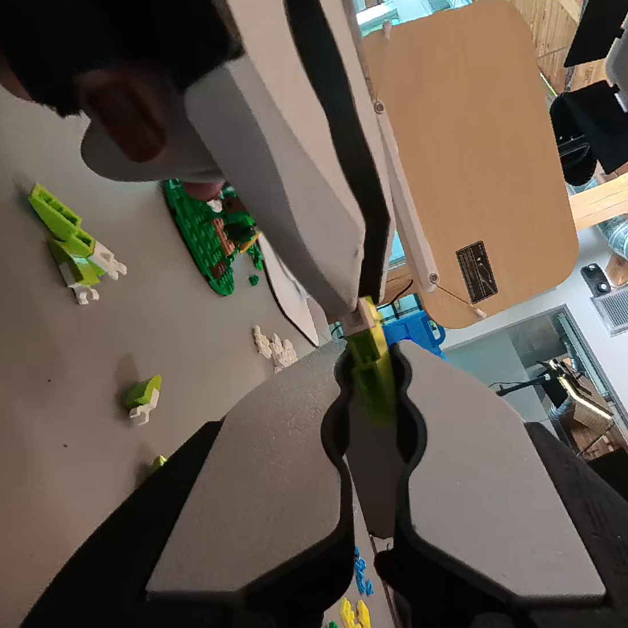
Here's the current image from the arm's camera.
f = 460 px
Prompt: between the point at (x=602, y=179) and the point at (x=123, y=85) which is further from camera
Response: the point at (x=602, y=179)

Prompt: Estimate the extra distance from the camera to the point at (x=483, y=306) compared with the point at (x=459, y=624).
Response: 511mm

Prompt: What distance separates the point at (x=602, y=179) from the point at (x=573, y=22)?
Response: 1947mm

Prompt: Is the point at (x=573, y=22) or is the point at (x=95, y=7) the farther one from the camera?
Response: the point at (x=573, y=22)

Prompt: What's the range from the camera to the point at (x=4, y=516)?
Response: 110mm

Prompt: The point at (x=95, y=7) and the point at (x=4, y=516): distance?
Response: 104mm

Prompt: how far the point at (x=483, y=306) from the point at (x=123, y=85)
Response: 538mm

